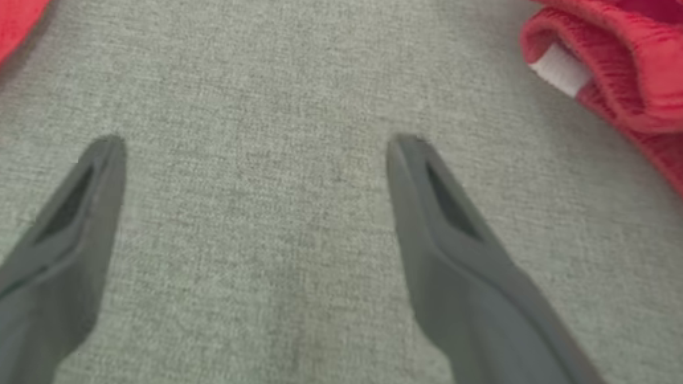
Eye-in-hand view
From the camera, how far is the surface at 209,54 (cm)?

approx. 20.4 cm

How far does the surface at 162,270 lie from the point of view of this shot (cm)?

approx. 15.7 cm

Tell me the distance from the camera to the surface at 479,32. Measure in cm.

approx. 24.4 cm

